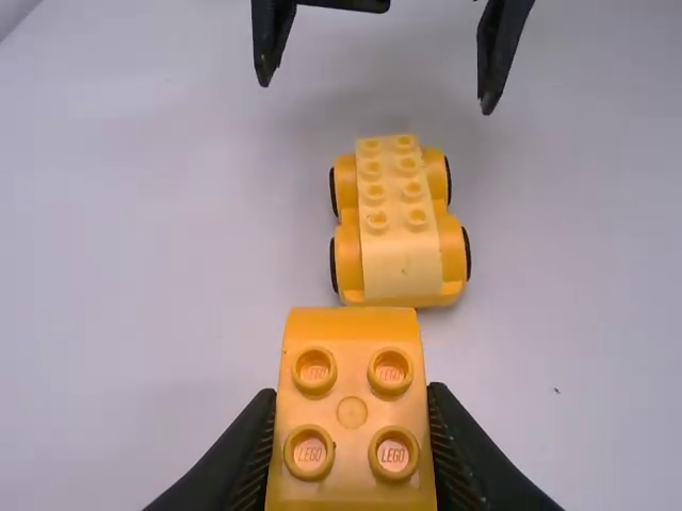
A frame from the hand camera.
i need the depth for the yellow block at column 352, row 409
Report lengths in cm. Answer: ~8.8 centimetres.
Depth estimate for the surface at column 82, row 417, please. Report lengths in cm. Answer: ~18.0 centimetres.
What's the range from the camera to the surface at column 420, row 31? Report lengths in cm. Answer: ~34.0 centimetres.
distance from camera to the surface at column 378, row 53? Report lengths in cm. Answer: ~32.6 centimetres.
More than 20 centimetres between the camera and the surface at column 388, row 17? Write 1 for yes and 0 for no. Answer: 1
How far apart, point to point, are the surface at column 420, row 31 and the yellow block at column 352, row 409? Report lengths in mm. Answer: ~339 millimetres.
